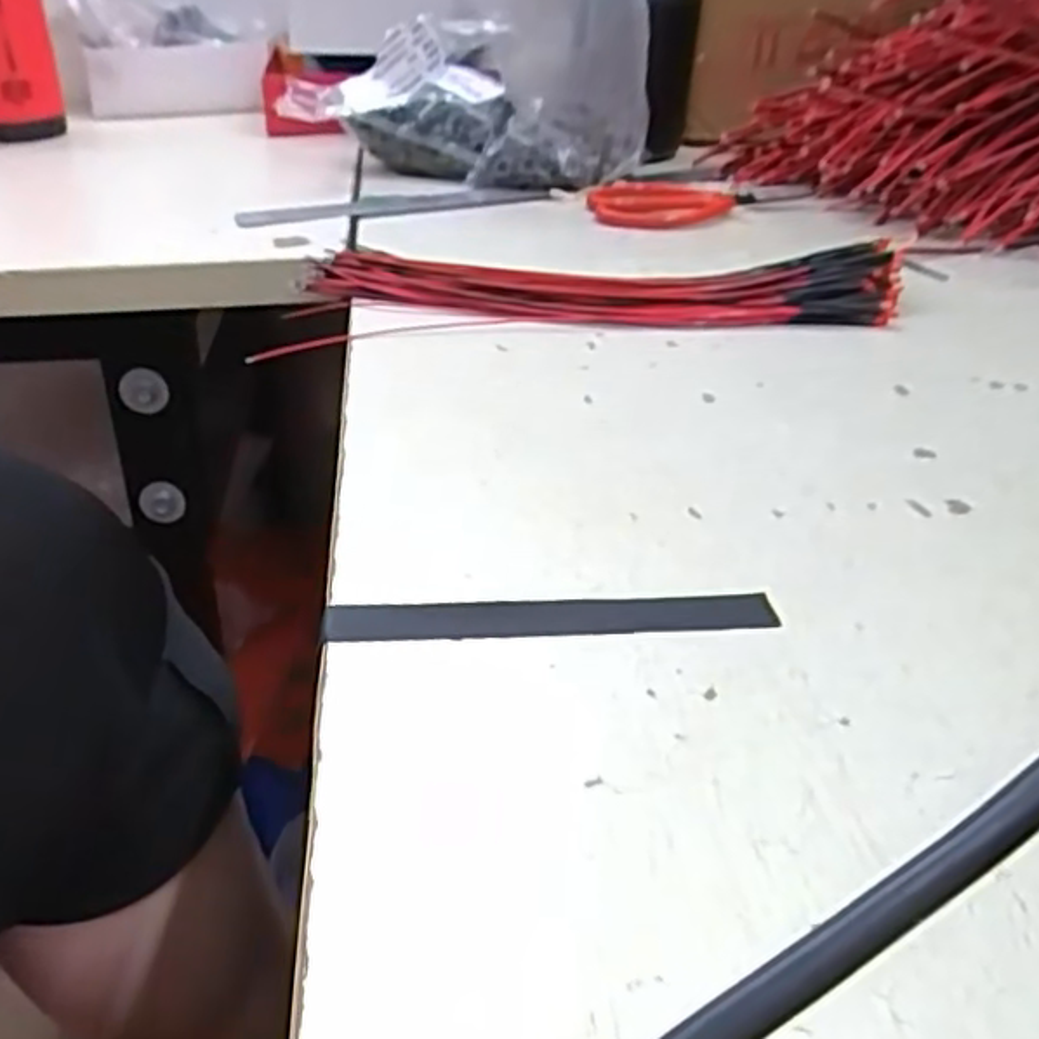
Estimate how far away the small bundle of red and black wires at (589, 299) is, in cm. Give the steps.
Endpoints: (307, 291), (900, 283)
True span ≈ 27.6 cm
Apparent span = √((900 - 307)² + (291 - 283)²) = 593 px
Focal length ≈ 1000 px
Depth = focal length · true span / apparent span = 1000 · 27.6 / 593 = 46.5 cm
